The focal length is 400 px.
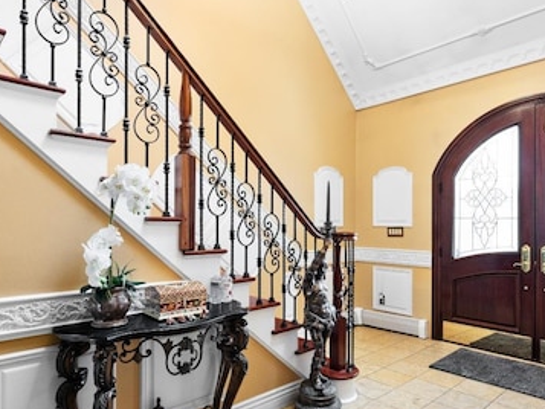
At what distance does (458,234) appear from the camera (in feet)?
14.6

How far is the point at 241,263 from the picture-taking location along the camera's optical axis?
4000mm

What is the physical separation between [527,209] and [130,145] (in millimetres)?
3757

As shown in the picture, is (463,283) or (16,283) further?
(463,283)

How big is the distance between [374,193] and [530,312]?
2.18 metres

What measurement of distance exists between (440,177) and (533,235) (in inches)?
44.4

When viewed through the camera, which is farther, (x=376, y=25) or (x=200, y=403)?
(x=376, y=25)

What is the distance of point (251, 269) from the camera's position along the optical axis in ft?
13.5

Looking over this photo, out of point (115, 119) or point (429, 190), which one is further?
point (429, 190)

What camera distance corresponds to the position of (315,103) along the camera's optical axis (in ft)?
16.3

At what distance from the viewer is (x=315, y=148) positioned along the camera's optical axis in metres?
4.94

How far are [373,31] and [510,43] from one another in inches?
56.9

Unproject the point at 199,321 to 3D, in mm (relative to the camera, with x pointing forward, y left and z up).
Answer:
(1970, 359, -580)

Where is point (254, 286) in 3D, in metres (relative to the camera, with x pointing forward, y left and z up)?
(4.03, 0.18, -0.83)

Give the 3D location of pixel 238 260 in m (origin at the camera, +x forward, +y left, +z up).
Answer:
(3.97, 0.33, -0.56)

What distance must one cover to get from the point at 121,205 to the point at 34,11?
6.47 feet

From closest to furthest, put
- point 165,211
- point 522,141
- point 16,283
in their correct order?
point 16,283 < point 165,211 < point 522,141

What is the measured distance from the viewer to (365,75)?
5176mm

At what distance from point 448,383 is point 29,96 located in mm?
3531

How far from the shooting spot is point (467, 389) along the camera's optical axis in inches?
124

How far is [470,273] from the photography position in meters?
4.28

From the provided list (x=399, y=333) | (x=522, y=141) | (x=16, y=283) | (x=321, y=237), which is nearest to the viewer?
(x=16, y=283)

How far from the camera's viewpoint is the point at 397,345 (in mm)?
4318
